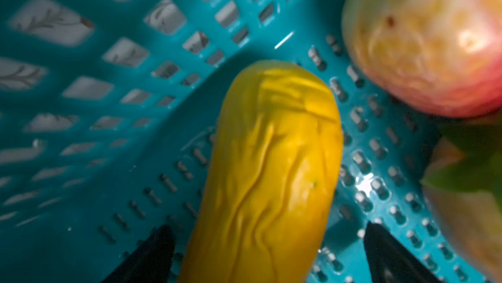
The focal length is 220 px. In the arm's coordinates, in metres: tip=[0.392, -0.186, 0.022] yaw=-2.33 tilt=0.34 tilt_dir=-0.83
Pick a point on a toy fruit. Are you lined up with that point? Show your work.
Toy fruit: at (257, 235)
Going straight down, the gripper lands at: (267, 229)
Gap right in the image: about -0.004 m
Gap up in the image: about 0.023 m, ignoring height (the point only appears below the landing spot because of the viewpoint)
Image right, in the arm's axes = (cos(yaw), sin(yaw)) = (cos(-2.33), sin(-2.33)) = (-0.688, -0.725)
Image up, in the arm's axes = (-sin(yaw), cos(yaw)) = (0.725, -0.688)
Move = gap right * image right + gap up * image up = -0.004 * (-0.688, -0.725) + 0.023 * (0.725, -0.688) = (0.019, -0.013) m
Goal = tip + move = (0.392, -0.186) + (0.019, -0.013) = (0.411, -0.199) m
Distance to move = sqrt(0.019^2 + (-0.013)^2) = 0.023 m
Lined up (within 0.02 m)? 0.023 >= 0.02, so no
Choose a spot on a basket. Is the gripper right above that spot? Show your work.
Basket: at (76, 180)
Going straight down, the gripper lands at: (267, 229)
Gap right in the image: about -0.073 m
Gap up in the image: about 0.027 m
Image right, in the arm's axes = (cos(yaw), sin(yaw)) = (cos(-2.33), sin(-2.33)) = (-0.688, -0.725)
Image up, in the arm's axes = (-sin(yaw), cos(yaw)) = (0.725, -0.688)
Move = gap right * image right + gap up * image up = -0.073 * (-0.688, -0.725) + 0.027 * (0.725, -0.688) = (0.070, 0.034) m
Goal = tip + move = (0.392, -0.186) + (0.070, 0.034) = (0.462, -0.152) m
Distance to move = sqrt(0.070^2 + 0.034^2) = 0.078 m
Lined up (within 0.02 m)? 0.078 >= 0.02, so no
